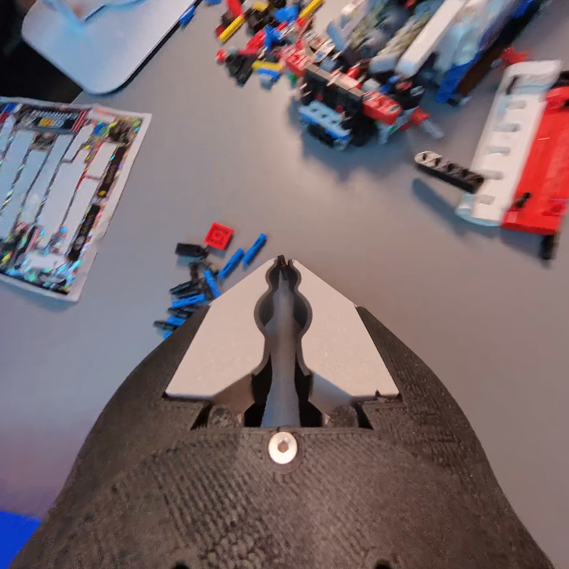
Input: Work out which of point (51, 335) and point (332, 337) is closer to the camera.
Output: point (332, 337)
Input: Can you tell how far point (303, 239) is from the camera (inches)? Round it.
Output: approx. 6in
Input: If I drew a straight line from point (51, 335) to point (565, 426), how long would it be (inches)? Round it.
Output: approx. 13in
